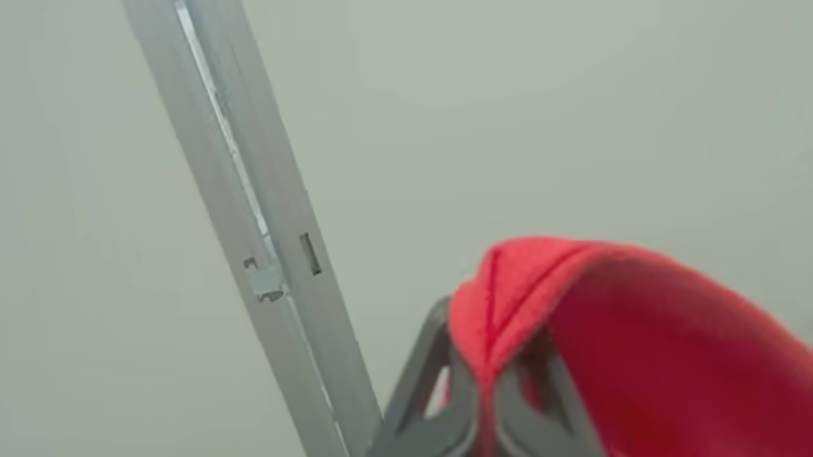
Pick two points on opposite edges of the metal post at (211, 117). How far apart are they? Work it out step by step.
Physical size ≈ 7.4 cm
Opposite edges: (175, 130), (273, 96)
Apparent size = √((273 - 175)² + (130 - 96)²) = 104 px
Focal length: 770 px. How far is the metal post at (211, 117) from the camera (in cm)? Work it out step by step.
Distance = focal length · physical size / apparent size = 770 · 7.4 / 104 = 54.8 cm
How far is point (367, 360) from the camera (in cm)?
65.9
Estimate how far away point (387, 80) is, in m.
0.63
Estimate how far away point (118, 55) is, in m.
0.51
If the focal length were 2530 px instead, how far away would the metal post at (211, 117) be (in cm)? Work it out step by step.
Distance = focal length · physical size / apparent size = 2530 · 7.4 / 104 = 180.0 cm
